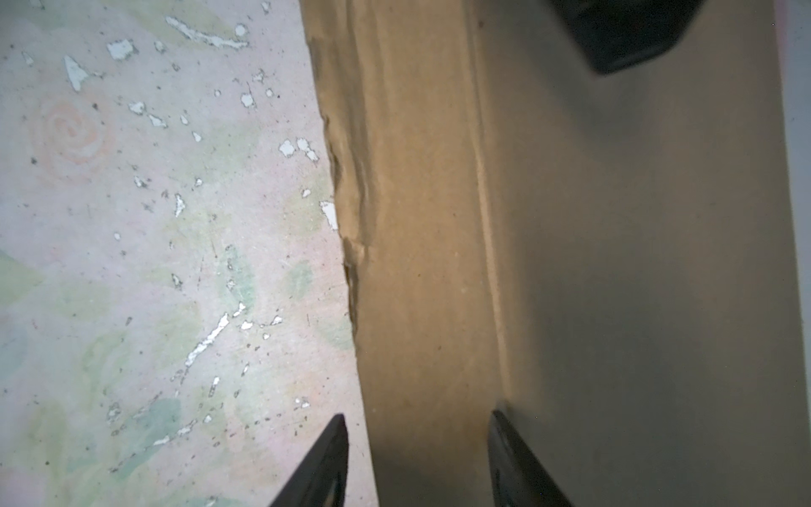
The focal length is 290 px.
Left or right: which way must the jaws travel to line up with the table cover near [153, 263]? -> Left.
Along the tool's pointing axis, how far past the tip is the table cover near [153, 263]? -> 3 inches.
